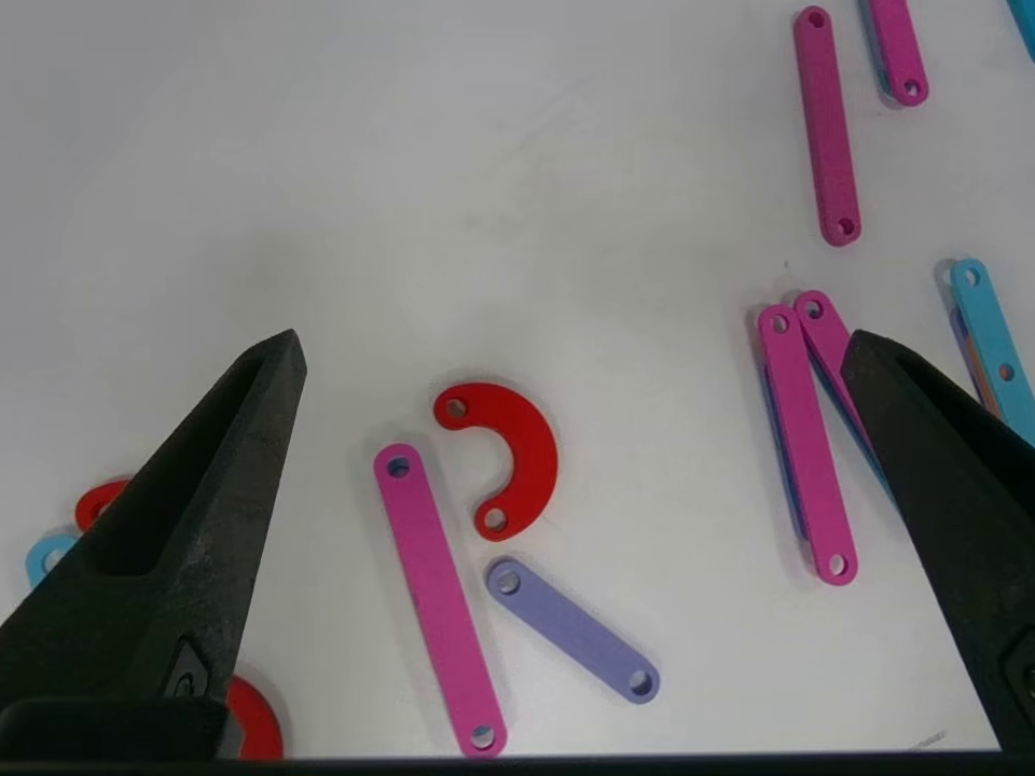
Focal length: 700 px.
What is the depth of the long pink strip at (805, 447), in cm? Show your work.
True size ≈ 12.9 cm
Endpoints: (771, 306), (838, 584)
Size in the image = √((838 - 771)² + (584 - 306)²) = 286 px
Distance from the camera = focal length × true size / size in the image = 700 × 12.9 / 286 = 31.6 cm
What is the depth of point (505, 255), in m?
0.317
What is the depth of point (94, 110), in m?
0.298
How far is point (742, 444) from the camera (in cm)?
32.2
